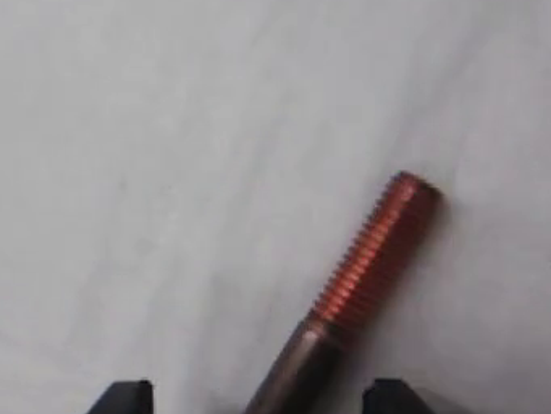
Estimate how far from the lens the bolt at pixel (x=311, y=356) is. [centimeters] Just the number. 12.5
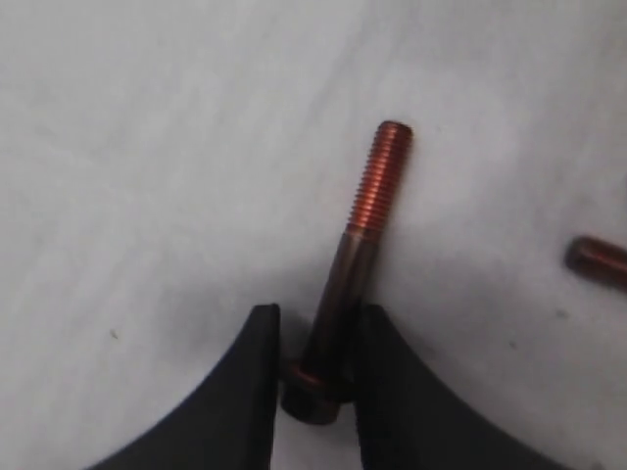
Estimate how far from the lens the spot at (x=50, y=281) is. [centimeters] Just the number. 12.6
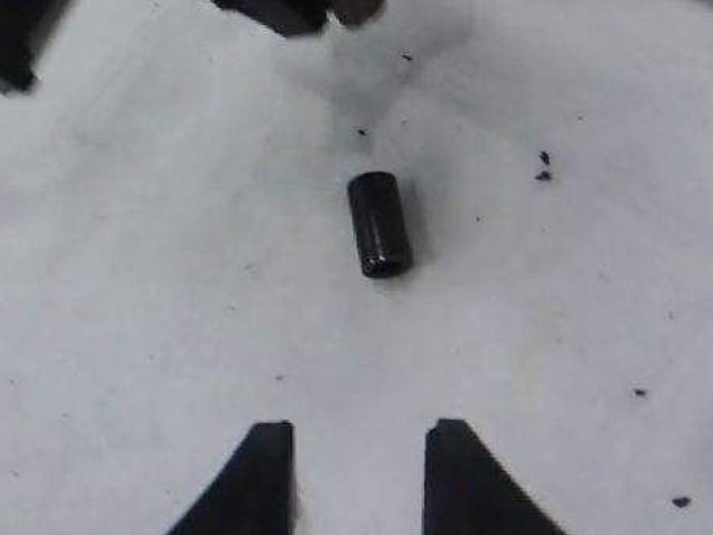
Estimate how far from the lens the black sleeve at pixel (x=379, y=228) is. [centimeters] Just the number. 26.8
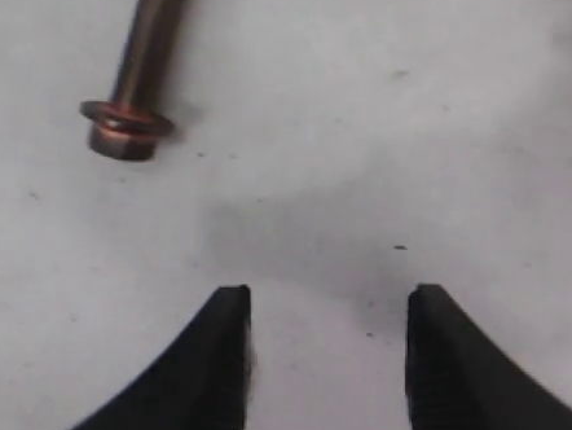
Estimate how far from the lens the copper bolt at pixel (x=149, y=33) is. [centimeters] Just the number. 14.7
